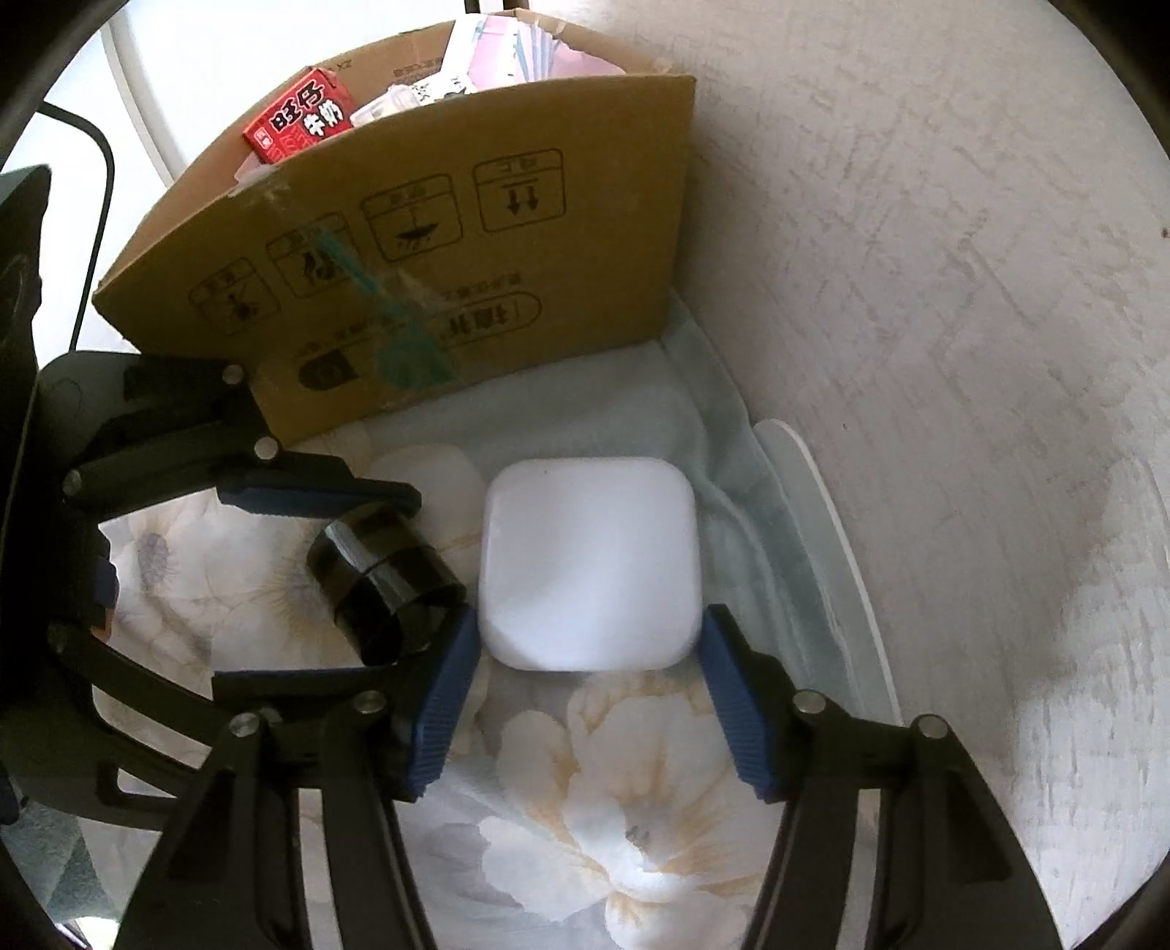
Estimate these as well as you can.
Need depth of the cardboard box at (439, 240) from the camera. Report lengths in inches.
4.1 in
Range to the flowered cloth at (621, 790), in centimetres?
10.5 cm
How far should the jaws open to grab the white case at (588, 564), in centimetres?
5.9 cm
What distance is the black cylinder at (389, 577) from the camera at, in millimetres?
103 mm
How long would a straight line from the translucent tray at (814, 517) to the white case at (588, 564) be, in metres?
0.064 m
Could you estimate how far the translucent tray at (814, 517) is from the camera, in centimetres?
11.3 cm
